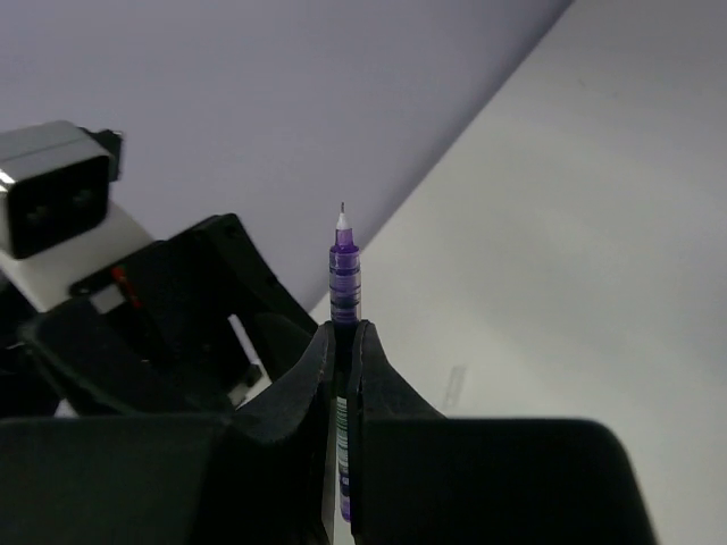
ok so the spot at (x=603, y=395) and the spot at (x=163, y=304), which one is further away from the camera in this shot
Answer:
spot at (x=603, y=395)
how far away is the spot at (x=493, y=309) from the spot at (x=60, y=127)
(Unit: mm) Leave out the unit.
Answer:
378
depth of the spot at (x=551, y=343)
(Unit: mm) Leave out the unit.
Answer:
383
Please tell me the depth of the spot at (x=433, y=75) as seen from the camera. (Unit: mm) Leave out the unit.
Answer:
585
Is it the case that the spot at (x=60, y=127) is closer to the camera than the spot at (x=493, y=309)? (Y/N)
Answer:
Y.
